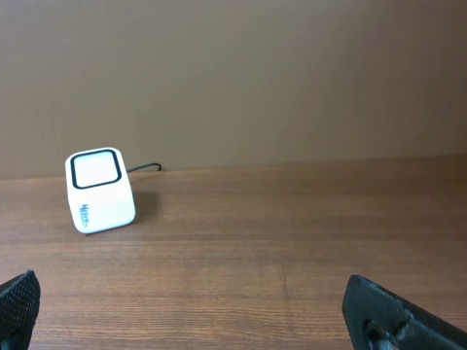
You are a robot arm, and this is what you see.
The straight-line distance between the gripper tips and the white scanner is 37.6 centimetres.
